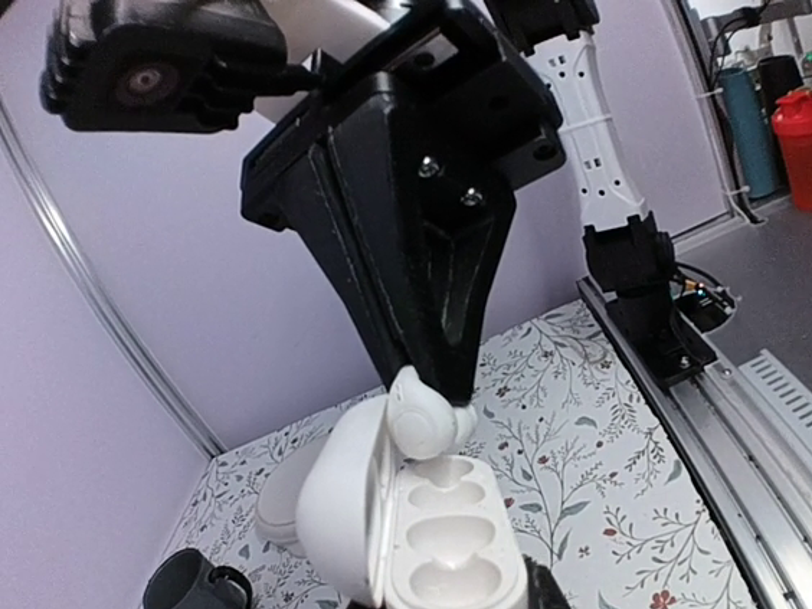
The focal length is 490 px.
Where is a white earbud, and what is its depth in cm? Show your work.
Pixel: (425, 418)
Endpoints: (389, 399), (456, 445)
Span in the image = sqrt((456 - 389)^2 + (445 - 399)^2) = 81 px
Physical span ≈ 1.9 cm
Depth = focal length * physical span / span in the image = 490 * 1.9 / 81 = 11.5 cm
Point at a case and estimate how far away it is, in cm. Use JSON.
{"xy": [449, 582], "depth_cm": 7.2}
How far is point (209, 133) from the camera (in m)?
0.11
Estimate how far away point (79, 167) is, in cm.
61.5
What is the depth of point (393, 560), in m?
0.07
